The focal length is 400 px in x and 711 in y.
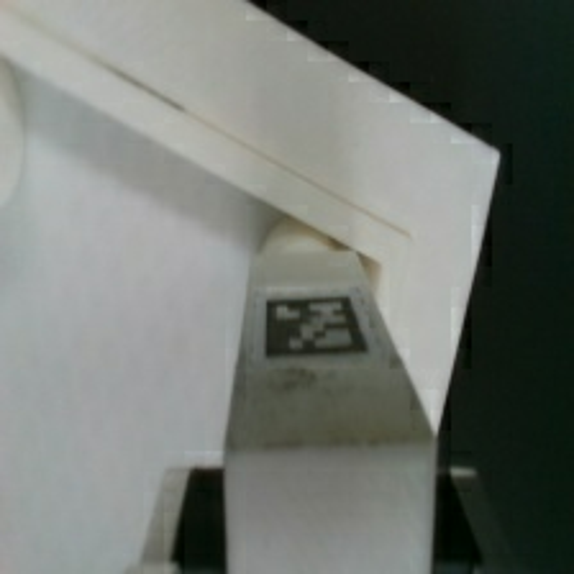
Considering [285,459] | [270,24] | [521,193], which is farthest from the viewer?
[521,193]

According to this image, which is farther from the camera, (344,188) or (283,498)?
(344,188)

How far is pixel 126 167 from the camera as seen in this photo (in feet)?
0.463

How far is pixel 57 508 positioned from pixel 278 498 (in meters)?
0.136

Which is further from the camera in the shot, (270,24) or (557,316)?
(557,316)

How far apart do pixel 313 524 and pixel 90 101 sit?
9.2 cm

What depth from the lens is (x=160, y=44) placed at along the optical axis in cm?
11.1

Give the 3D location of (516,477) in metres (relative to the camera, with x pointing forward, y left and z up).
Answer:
(0.160, -0.089, -0.043)

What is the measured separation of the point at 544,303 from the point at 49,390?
185 millimetres

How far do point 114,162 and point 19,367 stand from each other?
0.058m

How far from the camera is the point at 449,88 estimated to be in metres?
0.140

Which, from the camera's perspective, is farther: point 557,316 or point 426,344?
point 557,316

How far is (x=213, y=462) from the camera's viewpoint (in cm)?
15.7

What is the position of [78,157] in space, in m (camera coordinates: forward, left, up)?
(0.140, 0.074, 0.024)

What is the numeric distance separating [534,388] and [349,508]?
0.126m

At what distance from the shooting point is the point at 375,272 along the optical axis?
0.122 m

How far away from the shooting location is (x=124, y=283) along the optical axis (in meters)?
0.147

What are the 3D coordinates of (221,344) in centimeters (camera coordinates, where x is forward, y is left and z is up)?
(15.1, 2.6, -1.3)

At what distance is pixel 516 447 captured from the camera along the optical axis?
15.9 cm

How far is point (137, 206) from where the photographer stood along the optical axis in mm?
143

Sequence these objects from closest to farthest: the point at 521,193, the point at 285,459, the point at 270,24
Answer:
the point at 285,459 → the point at 270,24 → the point at 521,193

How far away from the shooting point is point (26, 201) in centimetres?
14.2
